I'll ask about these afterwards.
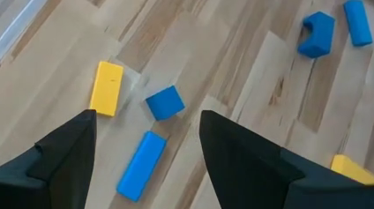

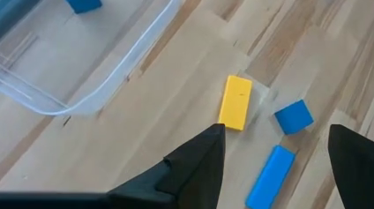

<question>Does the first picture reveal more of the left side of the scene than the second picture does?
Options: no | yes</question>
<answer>no</answer>
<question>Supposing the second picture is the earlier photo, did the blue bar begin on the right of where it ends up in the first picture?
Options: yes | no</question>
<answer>yes</answer>
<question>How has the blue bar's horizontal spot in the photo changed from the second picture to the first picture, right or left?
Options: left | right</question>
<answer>left</answer>
